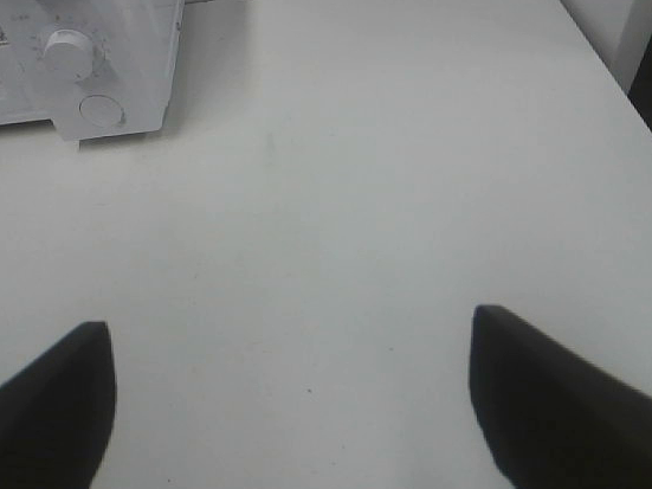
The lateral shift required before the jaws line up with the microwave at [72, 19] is 6.1 in left.
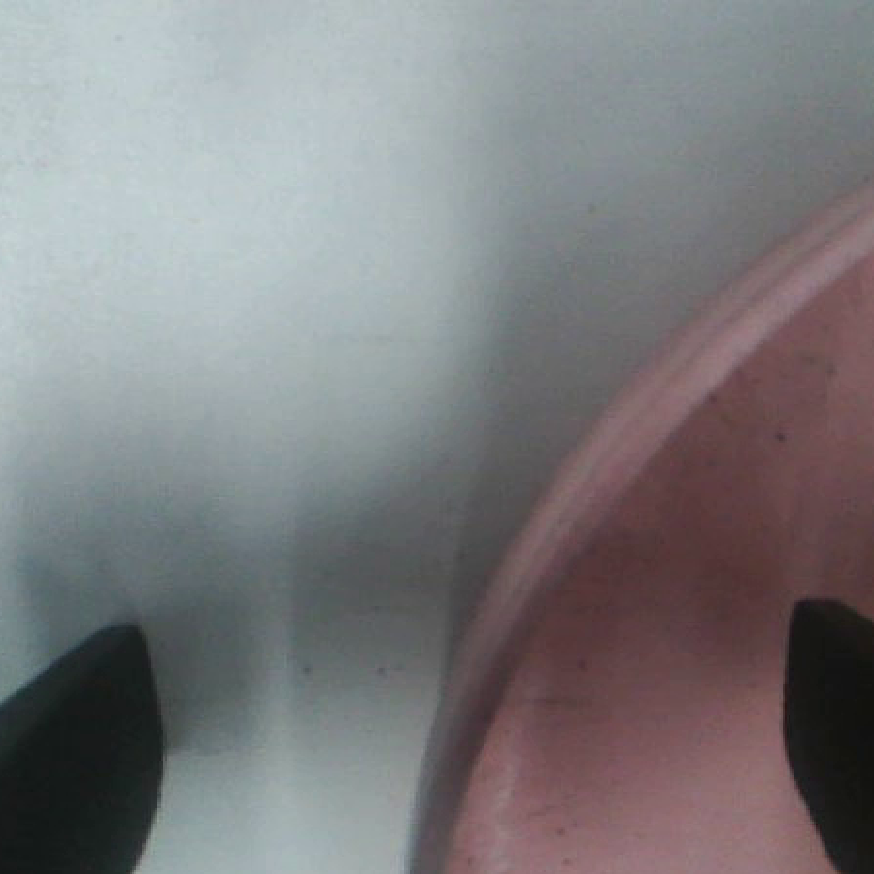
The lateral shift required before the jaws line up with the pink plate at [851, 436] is 1.8 in right.
